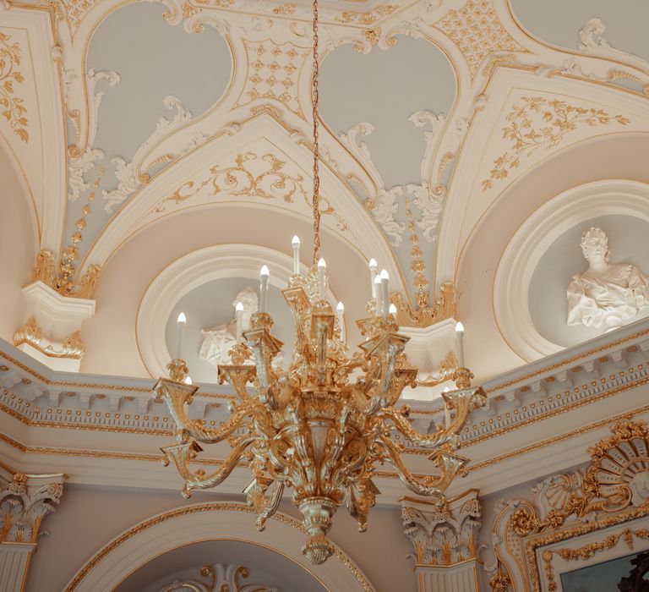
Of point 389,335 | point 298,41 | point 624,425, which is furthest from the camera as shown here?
point 298,41

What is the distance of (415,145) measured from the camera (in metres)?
9.29

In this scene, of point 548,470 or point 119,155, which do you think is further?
point 119,155

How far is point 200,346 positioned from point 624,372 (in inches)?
163

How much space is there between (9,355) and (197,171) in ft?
9.65

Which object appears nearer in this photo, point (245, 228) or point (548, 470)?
point (548, 470)

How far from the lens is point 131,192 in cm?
921

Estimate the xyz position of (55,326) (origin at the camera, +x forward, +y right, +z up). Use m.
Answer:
(8.50, -2.60, -0.30)

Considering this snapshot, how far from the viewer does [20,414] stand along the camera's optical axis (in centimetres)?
787

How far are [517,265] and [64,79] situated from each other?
4896mm

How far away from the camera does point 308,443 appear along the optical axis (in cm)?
457

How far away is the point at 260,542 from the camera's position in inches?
310

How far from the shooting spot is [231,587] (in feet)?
27.1

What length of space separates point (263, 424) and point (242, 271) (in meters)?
4.93

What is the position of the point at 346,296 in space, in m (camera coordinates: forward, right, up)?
(9.34, 0.24, 0.00)

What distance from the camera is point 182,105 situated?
905 centimetres

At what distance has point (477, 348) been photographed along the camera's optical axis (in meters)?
8.81

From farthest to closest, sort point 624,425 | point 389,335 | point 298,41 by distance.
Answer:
point 298,41 → point 624,425 → point 389,335

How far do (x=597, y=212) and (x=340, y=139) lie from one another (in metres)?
2.73

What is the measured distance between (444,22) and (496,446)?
4.09m

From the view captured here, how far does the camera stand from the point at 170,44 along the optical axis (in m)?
8.60

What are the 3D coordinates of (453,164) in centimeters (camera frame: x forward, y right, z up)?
(927, 136, 138)

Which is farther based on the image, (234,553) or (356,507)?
(234,553)
